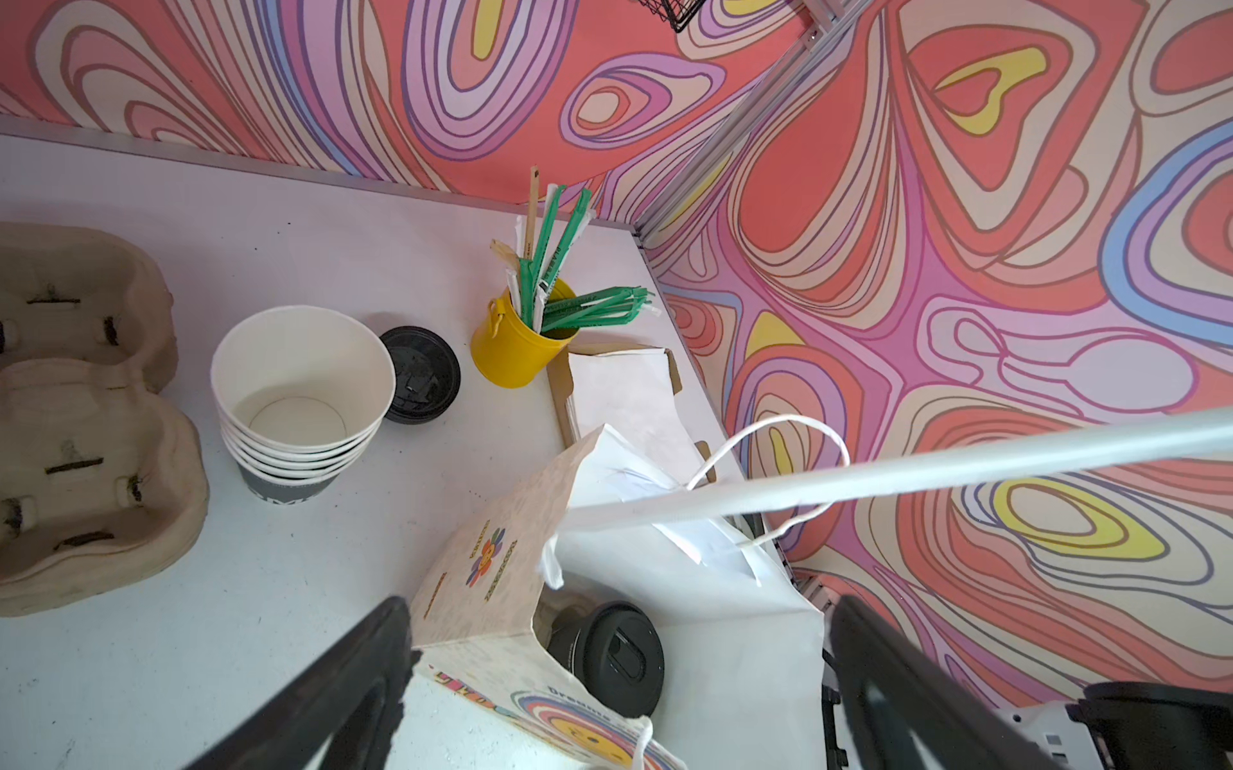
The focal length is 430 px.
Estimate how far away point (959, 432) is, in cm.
60.2
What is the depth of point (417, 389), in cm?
44.8
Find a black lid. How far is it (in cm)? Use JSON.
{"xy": [426, 362], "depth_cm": 46.3}
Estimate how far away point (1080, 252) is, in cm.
50.1
